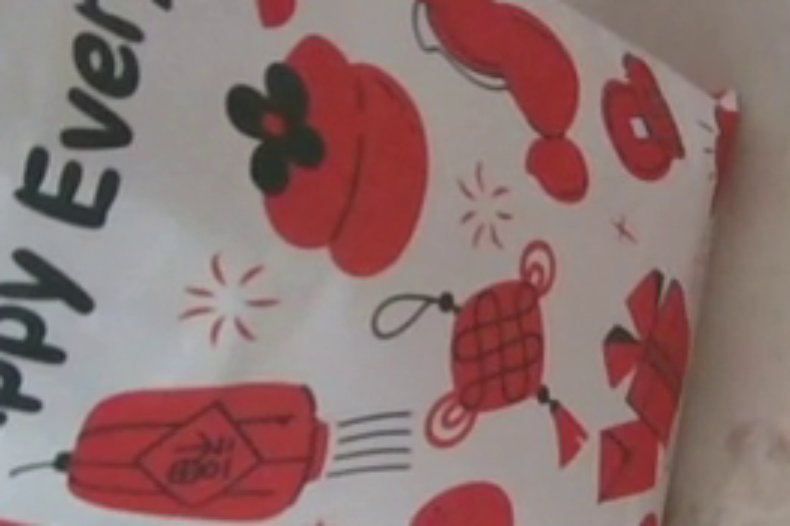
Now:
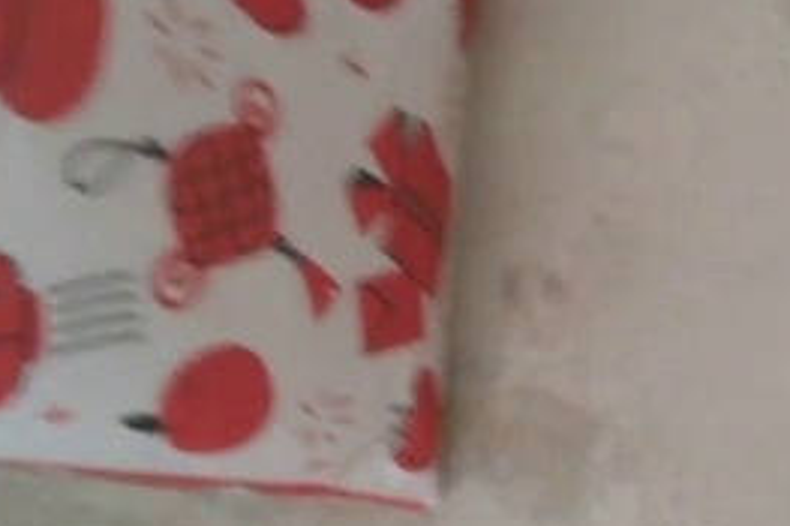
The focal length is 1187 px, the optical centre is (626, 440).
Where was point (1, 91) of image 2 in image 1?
[331, 247]
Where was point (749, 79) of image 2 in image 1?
out of view
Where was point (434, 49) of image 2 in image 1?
[692, 215]
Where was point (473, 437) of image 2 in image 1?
out of view
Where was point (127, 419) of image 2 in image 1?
out of view
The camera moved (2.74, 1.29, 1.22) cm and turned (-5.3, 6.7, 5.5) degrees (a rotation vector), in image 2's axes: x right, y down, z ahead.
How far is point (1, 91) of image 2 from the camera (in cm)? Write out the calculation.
Match in image 1: (331, 247)
Lens distortion: small
Corrected for the turn = (331, 247) rotated by (5.3, -6.7, -5.5) degrees = (147, 161)
Shift in x = 147 - 1 = 146 px
Pixels from centre = 147 - 626 = -479 px
Depth = (focal length * move right - pixels from centre * move ahead) / shift = (1187 * 2.74 - (-479) * 1.22) / 146 = (3252.38 - (-584.38)) / 146 = 3836.76 / 146 = 26.3 cm
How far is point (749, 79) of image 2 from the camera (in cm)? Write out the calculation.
Match in image 1: out of view, so can't triangulate
Depth by eye ~ 34.2 cm
